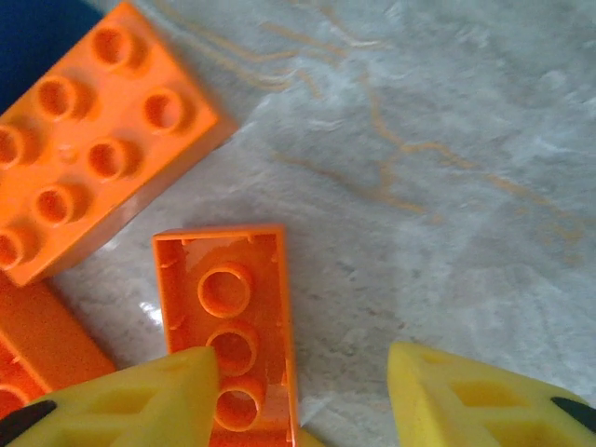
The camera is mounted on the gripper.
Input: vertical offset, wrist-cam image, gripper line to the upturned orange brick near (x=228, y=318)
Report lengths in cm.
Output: 0.7 centimetres up.
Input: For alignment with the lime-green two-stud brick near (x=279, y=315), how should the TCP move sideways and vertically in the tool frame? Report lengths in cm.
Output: There isn't a lime-green two-stud brick in this view.
